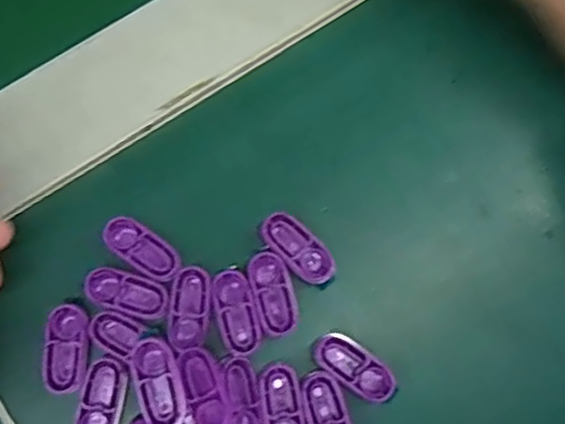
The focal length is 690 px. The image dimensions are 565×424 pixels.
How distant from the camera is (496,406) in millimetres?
290

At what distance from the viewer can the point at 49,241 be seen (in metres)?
0.290

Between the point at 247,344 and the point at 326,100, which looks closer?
the point at 247,344

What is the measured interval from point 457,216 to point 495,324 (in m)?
0.048

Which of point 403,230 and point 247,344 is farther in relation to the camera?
point 403,230

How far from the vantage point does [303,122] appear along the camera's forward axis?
30.4 cm

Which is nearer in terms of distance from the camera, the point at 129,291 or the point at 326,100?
the point at 129,291

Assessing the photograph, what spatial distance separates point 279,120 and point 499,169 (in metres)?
0.097

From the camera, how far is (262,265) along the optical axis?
0.280 meters

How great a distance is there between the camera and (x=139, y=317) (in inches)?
10.75

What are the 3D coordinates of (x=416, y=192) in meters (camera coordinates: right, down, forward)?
(0.058, -0.008, 0.303)

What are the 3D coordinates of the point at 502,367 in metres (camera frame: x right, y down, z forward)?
(0.091, 0.065, 0.291)

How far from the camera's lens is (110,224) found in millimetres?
277

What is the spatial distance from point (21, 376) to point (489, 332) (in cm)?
19.5

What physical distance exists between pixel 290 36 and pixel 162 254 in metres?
0.110

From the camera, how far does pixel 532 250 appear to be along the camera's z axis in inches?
11.62

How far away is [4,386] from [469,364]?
0.627 feet

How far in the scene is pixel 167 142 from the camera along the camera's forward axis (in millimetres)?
298

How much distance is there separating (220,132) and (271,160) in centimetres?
2.5

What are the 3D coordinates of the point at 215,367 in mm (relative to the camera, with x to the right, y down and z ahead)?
(-26, 60, 266)

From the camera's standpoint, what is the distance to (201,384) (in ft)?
0.860
